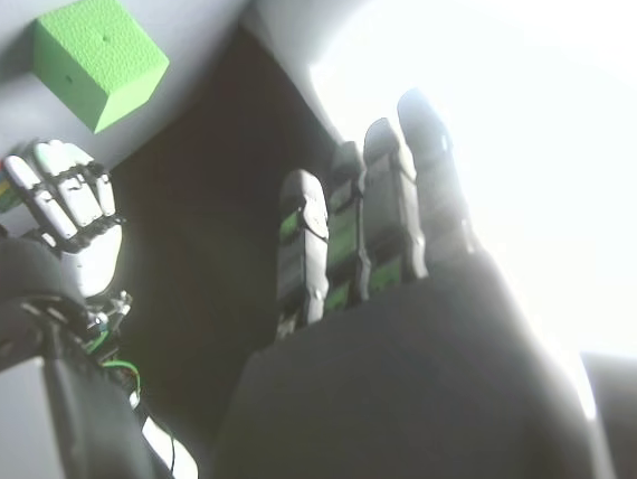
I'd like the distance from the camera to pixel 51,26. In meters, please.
0.237 meters
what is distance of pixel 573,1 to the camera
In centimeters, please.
38.3 centimeters
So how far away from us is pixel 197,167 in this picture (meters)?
0.874 meters
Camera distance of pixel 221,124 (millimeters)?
858 millimeters
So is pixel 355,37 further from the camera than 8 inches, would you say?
Yes
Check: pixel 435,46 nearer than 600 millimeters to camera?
Yes
